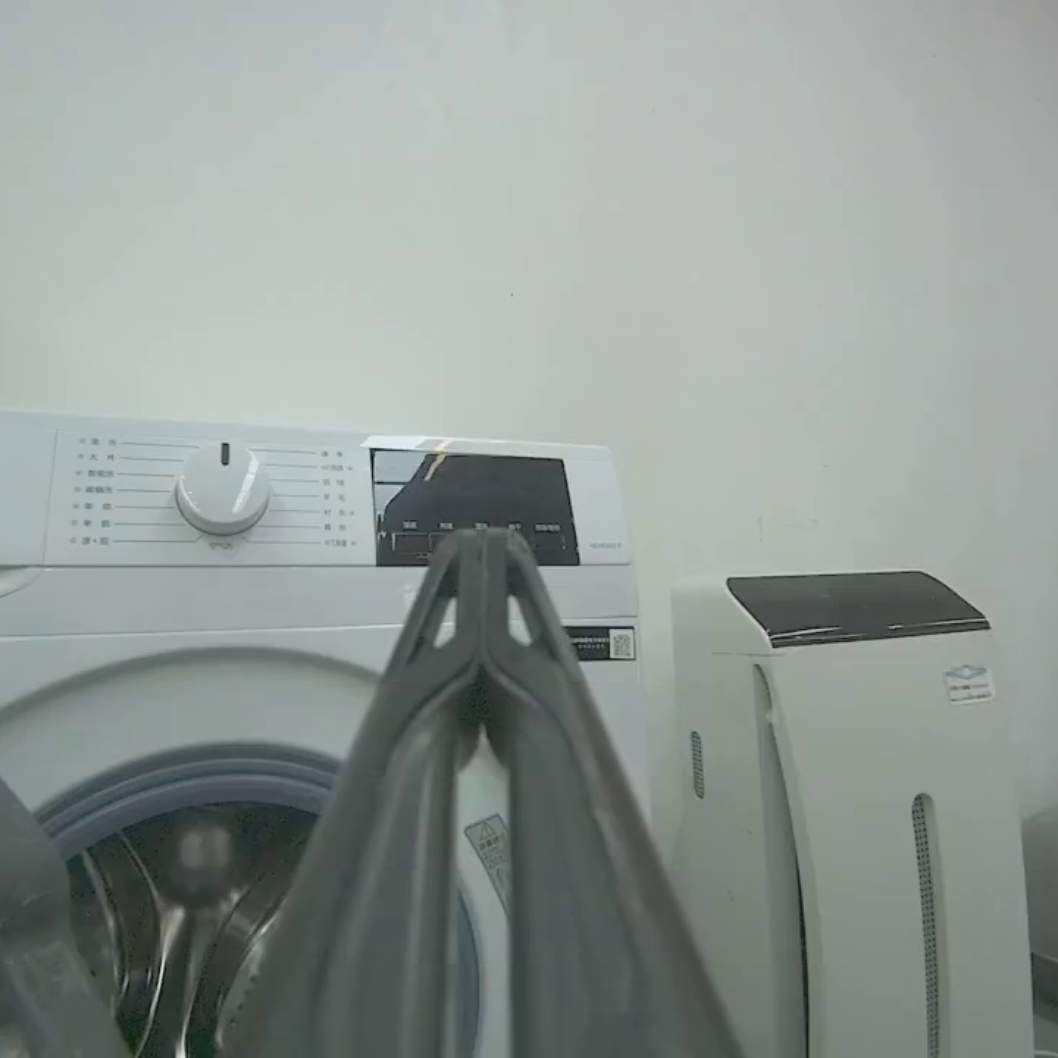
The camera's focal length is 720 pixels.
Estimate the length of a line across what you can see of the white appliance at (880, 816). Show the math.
True span ≈ 40.9 cm
Endpoints: (681, 823), (1017, 812)
Span in the image = √((1017 - 681)² + (823 - 812)²) = 336 px
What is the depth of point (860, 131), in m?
1.403
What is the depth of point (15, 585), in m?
0.402
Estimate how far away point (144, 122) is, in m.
1.000
